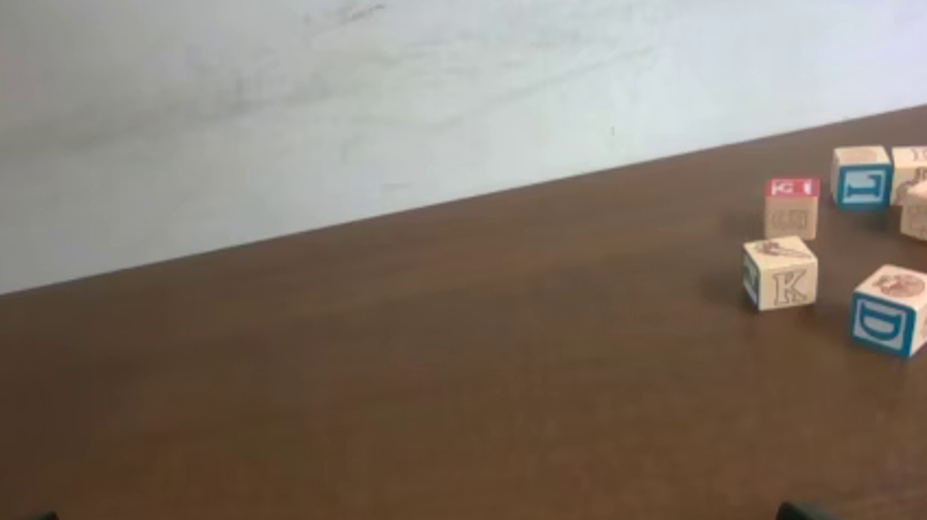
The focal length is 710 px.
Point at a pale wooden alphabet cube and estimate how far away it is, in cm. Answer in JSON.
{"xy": [779, 261], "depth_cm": 38.9}
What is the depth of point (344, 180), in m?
0.62
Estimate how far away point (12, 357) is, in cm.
55.7
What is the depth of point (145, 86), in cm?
58.1
